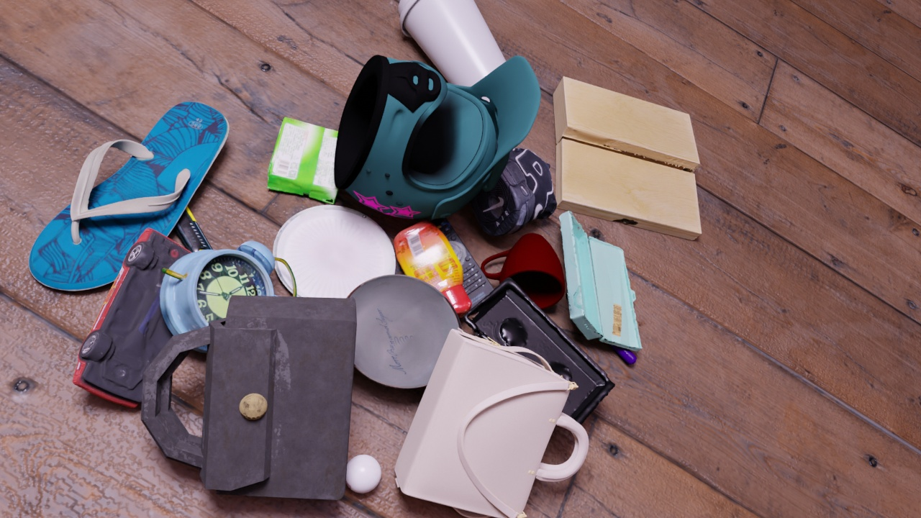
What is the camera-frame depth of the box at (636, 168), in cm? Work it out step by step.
Opposite edges: (563, 77), (696, 238)
Real span parallel to the image plane ~ 34.9 cm
Span in pixels = sqrt((696 - 563)**2 + (238 - 77)**2) = 209 px
Focal length ~ 660 px
Distance from the camera = focal length * real span / span in pixels = 660 * 34.9 / 209 = 110.2 cm
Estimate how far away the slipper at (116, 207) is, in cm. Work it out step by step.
Opposite edges: (186, 102), (69, 291)
Real span parallel to the image plane ~ 26.1 cm
Span in pixels = sqrt((186 - 69)**2 + (291 - 102)**2) = 222 px
Distance from the camera = focal length * real span / span in pixels = 660 * 26.1 / 222 = 77.6 cm
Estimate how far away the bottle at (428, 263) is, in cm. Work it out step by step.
Opposite edges: (410, 226), (459, 315)
Real span parallel to the image plane ~ 13.4 cm
Span in pixels = sqrt((459 - 410)**2 + (315 - 226)**2) = 102 px
Distance from the camera = focal length * real span / span in pixels = 660 * 13.4 / 102 = 86.7 cm
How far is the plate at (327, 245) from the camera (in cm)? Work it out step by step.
Opposite edges: (272, 252), (394, 252)
Real span parallel to the image plane ~ 15.8 cm
Span in pixels = 394 - 272 = 122 px
Distance from the camera = focal length * real span / span in pixels = 660 * 15.8 / 122 = 85.5 cm
